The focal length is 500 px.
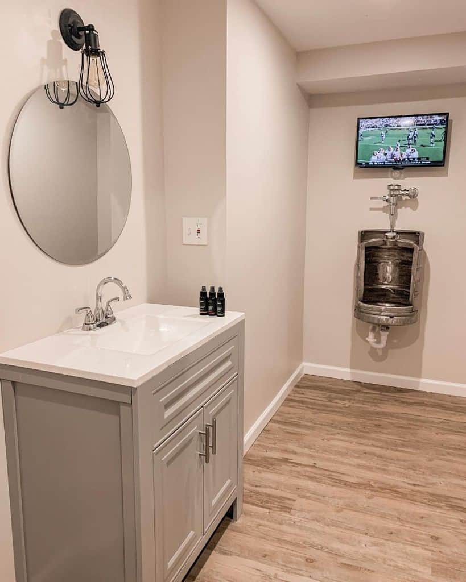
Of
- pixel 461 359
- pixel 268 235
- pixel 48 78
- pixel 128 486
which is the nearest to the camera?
pixel 128 486

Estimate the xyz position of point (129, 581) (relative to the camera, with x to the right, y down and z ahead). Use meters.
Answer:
(-0.32, 0.89, 1.55)

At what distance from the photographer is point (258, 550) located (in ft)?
6.86

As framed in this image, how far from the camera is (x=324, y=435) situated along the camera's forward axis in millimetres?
3096

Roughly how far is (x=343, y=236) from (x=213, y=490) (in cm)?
240

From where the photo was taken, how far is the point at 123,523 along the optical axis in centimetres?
153

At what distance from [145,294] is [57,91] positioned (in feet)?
3.27

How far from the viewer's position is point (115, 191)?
217 cm

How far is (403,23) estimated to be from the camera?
289 cm

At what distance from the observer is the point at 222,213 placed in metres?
2.42

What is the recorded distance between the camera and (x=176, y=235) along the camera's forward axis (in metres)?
2.54

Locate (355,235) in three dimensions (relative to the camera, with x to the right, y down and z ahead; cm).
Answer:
(93, -43, 383)

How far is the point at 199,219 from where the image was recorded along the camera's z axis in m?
2.47

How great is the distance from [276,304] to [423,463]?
1.26 metres

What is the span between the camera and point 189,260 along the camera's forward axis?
253 centimetres

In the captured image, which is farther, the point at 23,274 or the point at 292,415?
the point at 292,415

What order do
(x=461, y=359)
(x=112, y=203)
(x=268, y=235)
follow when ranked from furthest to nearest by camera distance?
(x=461, y=359)
(x=268, y=235)
(x=112, y=203)

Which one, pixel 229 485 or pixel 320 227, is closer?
pixel 229 485

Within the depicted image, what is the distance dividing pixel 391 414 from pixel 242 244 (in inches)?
65.6

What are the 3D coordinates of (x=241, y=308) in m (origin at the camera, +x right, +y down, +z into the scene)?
(0.05, 0.09, 2.68)

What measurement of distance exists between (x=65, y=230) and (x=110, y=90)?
2.10 ft

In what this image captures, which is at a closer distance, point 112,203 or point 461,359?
point 112,203

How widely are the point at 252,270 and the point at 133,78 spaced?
1.16 m
